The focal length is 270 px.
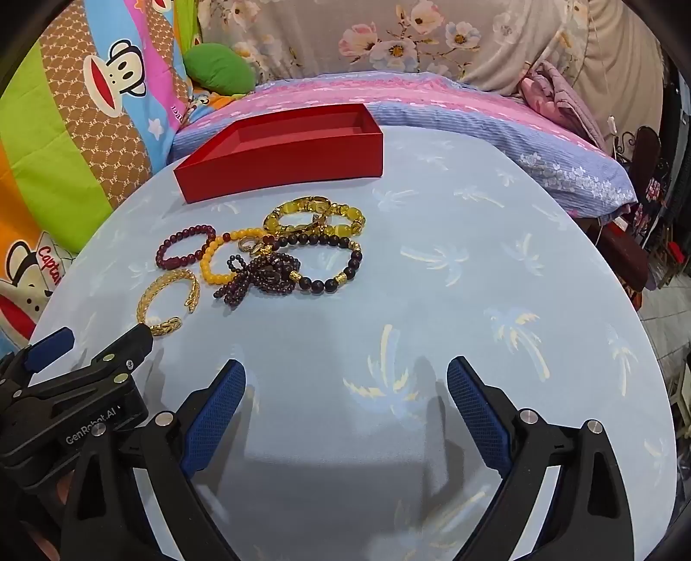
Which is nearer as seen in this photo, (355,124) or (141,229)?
(141,229)

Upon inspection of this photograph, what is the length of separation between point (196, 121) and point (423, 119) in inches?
24.00

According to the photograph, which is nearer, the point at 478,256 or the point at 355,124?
the point at 478,256

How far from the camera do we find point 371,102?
0.469 m

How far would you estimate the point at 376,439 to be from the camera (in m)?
0.109

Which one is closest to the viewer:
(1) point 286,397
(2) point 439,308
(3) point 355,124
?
(1) point 286,397

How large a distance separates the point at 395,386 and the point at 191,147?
2.128 feet

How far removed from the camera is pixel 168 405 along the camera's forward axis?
0.392 ft

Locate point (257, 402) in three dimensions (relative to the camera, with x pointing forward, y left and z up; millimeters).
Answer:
(123, 46, -58)

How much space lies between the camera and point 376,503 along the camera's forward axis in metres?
0.088

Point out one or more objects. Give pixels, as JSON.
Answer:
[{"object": "purple bead strand", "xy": [255, 276]}, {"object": "dark bead bracelet", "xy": [340, 267]}, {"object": "yellow stone bracelet", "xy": [315, 216]}]

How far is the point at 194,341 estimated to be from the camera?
0.149 m

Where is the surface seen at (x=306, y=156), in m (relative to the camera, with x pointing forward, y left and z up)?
(0.248, 0.041, 0.136)

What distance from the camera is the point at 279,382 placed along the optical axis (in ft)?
0.429

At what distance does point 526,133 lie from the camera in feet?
1.352

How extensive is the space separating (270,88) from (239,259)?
3.589 feet

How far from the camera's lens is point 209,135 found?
0.470 meters

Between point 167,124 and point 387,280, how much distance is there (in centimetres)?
65.1
